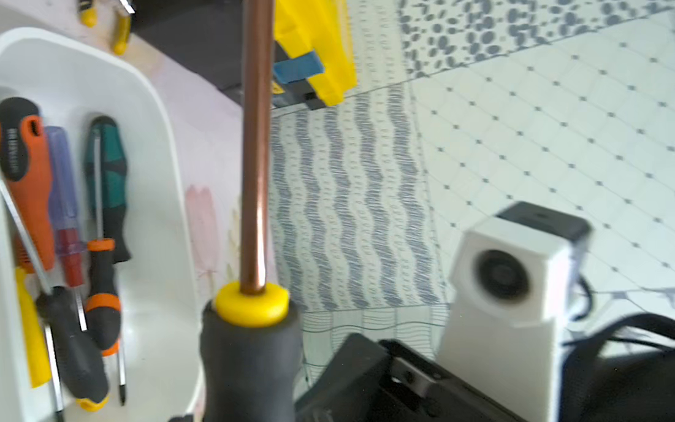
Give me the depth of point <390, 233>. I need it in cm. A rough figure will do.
About 77 cm.

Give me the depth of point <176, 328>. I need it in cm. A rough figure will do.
About 32 cm.

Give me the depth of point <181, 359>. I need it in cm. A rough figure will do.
About 32 cm.

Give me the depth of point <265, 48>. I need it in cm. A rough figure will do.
About 6 cm.

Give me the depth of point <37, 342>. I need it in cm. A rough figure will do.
About 22 cm.

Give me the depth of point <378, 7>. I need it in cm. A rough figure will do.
About 76 cm.

